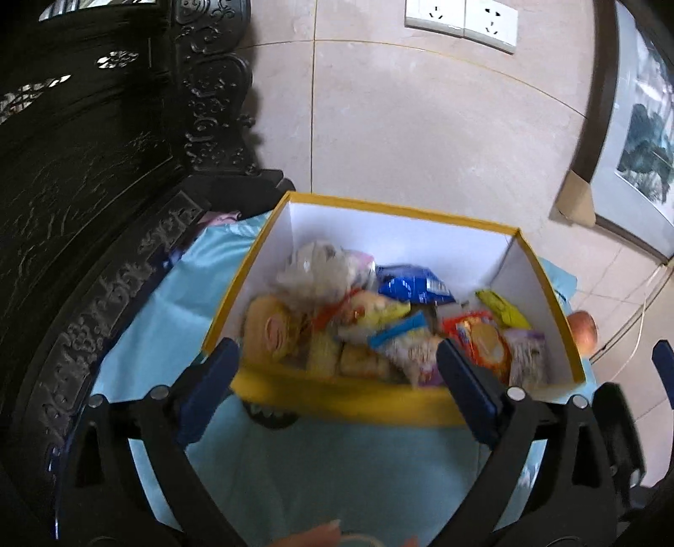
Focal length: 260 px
Any idea how far the yellow packet at x=503, y=309 is from the pale blue cloth at x=337, y=471? A rough figure will do. Reply in plain English.
=> The real-world distance between the yellow packet at x=503, y=309 and the pale blue cloth at x=337, y=471 is approximately 10 in.
Is the pale blue cloth at x=337, y=471 at less than 4 in from the camera? Answer yes or no.
=> No.
What distance is the blue packet at x=410, y=288 from the camera at? A rough figure will do. Reply in plain English.
=> The blue packet at x=410, y=288 sits 11 in from the camera.
What's the distance from my viewpoint to the yellow box at x=345, y=400? A rough figure will do. Reply in plain English.
=> From where the picture was taken, the yellow box at x=345, y=400 is about 7 in away.
Can you estimate how far the surface at x=120, y=251 is from the snacks at x=379, y=332? A rough figure will do. Reply in plain English.
=> Measured in 3D, the distance from the snacks at x=379, y=332 to the surface at x=120, y=251 is 13 in.
